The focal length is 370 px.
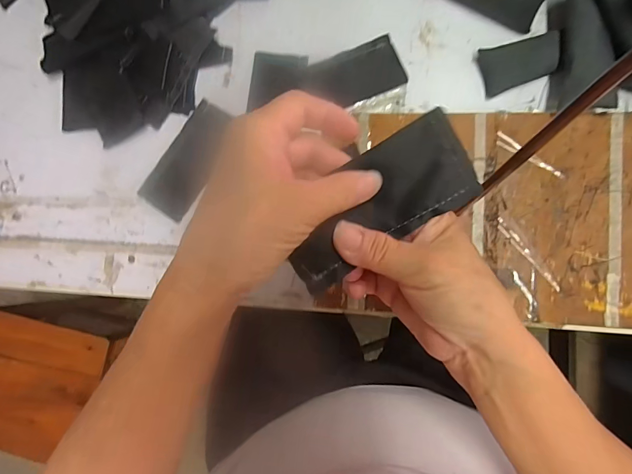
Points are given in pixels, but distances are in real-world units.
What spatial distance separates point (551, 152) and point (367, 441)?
0.28 m

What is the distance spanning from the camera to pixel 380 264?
20.1 cm

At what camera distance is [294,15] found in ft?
1.22

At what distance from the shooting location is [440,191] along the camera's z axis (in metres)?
0.21

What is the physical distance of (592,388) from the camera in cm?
82.5

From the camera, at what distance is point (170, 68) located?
0.36 metres

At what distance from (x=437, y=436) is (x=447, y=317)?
15.7cm

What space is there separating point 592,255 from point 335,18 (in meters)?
0.32

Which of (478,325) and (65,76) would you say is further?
(65,76)

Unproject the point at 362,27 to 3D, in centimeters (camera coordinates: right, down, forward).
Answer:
(4.5, -20.2, 36.1)

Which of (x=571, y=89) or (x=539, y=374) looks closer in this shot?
(x=539, y=374)

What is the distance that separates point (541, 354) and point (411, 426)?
148 millimetres

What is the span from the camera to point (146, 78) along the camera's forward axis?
0.37m

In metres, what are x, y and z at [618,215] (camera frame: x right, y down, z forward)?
(0.248, -0.018, 0.306)

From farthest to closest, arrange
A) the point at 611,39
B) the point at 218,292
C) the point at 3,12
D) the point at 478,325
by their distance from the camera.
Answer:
the point at 3,12, the point at 611,39, the point at 478,325, the point at 218,292

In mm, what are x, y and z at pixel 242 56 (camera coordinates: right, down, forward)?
(-73, -179, 371)

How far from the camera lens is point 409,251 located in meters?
0.20

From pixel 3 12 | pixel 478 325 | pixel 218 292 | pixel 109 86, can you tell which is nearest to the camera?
pixel 218 292

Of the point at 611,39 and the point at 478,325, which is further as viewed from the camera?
the point at 611,39

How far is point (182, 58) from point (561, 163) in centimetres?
36.1

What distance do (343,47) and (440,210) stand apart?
0.23 m

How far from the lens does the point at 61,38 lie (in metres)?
0.39

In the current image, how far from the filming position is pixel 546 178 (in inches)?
12.54
